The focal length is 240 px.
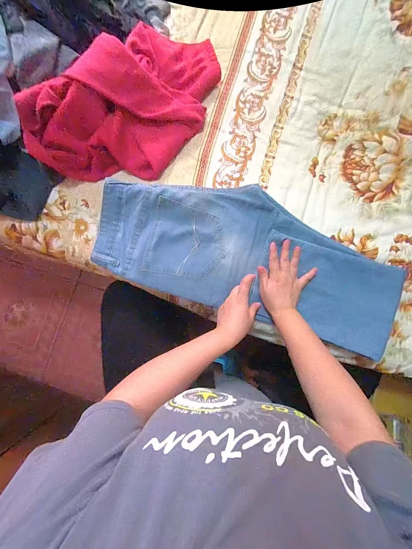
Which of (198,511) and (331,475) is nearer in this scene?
(198,511)

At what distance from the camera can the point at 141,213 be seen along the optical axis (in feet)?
1.635

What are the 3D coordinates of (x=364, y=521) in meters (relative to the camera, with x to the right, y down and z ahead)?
(0.129, 0.201, 0.192)

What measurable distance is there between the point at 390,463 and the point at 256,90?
698 mm

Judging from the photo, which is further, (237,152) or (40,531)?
(237,152)

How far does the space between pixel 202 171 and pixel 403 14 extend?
23.78 inches

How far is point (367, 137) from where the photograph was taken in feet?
1.799

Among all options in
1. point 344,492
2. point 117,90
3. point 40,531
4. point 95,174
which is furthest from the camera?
point 95,174

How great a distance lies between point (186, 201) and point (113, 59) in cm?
29.5

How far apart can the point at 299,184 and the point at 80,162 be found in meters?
0.484

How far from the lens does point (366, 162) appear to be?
543 mm

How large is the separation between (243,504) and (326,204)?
0.541 m

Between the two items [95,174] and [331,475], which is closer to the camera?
[331,475]

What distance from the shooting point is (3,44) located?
1.349 ft

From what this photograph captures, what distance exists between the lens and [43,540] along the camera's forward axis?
15.7cm

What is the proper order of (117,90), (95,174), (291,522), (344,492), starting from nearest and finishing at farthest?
1. (291,522)
2. (344,492)
3. (117,90)
4. (95,174)

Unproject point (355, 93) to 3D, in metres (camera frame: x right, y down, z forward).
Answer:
(0.353, -0.426, 0.556)

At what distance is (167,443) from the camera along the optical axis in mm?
228

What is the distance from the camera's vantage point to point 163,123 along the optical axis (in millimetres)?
504

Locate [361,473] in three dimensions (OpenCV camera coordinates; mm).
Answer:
(157, 202, 239)

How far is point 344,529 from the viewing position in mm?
187

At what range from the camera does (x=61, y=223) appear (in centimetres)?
52.5

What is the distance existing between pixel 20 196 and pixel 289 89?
2.140 ft
